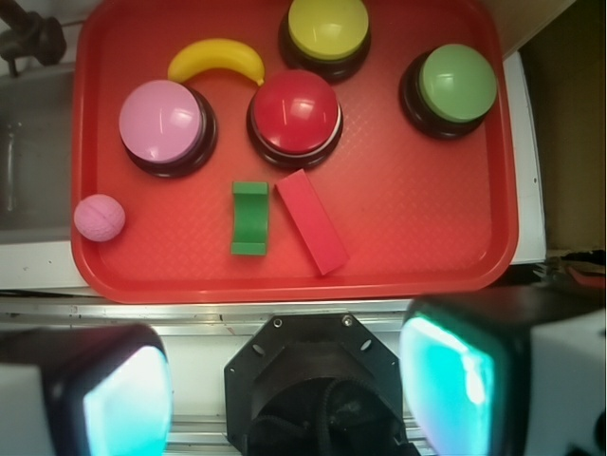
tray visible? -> Yes
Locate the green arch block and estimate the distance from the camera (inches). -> x=250, y=217, 10.7 inches
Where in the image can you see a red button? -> x=295, y=110
